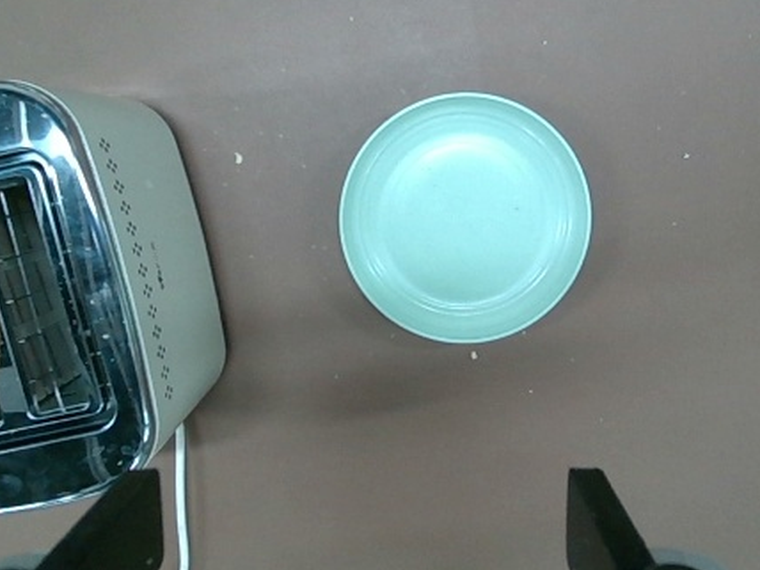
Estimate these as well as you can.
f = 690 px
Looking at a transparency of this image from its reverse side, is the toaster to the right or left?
right
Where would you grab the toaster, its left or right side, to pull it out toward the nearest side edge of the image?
left
